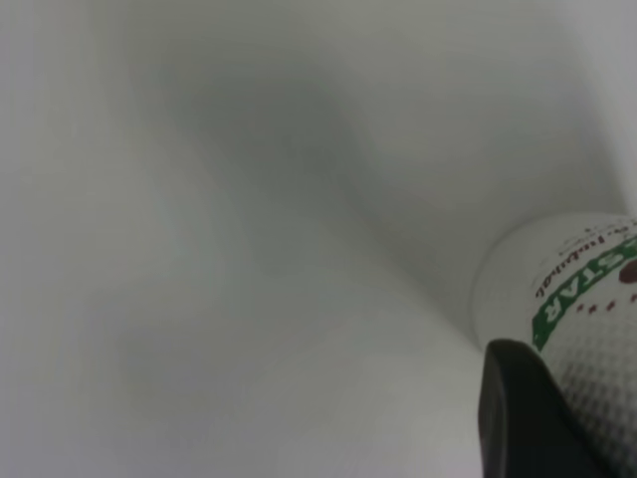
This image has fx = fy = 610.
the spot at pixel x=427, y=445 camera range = 21.1 cm
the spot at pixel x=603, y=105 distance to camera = 19.4 cm
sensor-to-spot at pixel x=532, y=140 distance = 19.4 cm
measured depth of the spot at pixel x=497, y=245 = 19.7 cm
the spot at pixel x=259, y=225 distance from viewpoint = 19.0 cm
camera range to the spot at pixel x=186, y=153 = 18.3 cm
